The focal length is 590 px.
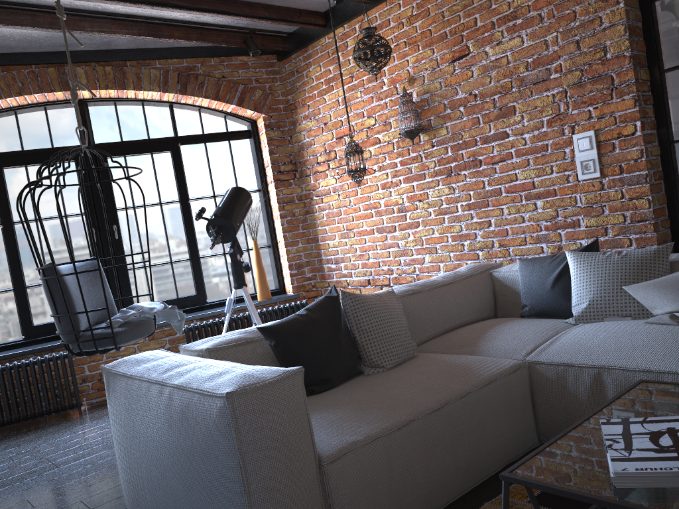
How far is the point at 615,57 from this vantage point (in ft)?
10.1

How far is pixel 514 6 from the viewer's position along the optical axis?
3456 mm

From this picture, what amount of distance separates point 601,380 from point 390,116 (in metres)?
2.68

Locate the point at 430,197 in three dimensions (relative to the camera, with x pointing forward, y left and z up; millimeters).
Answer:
(4166, -646, 433)

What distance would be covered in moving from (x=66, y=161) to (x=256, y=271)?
5.87 feet

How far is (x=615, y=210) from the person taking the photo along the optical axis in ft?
10.5

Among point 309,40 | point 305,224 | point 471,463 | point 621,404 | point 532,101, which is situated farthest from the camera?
point 305,224

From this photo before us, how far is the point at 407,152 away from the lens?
4258 mm

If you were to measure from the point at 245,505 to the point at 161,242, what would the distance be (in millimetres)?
41377

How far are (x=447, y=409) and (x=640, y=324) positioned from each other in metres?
0.98

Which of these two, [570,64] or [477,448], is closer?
[477,448]

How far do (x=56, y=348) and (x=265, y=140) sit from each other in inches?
94.8

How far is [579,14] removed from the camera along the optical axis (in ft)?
10.4

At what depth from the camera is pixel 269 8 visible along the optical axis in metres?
4.29

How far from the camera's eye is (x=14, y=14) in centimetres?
367

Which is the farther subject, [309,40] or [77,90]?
[309,40]

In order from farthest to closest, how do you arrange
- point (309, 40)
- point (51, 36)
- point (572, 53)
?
point (309, 40) → point (51, 36) → point (572, 53)

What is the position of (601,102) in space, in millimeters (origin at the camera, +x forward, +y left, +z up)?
(3163, -1411, 839)

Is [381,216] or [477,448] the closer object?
[477,448]

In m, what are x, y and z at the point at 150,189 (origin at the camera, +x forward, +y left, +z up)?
(40.86, 13.15, 4.76)

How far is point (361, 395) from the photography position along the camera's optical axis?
221 cm

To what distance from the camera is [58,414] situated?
4.41 meters

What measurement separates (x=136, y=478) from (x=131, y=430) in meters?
0.17
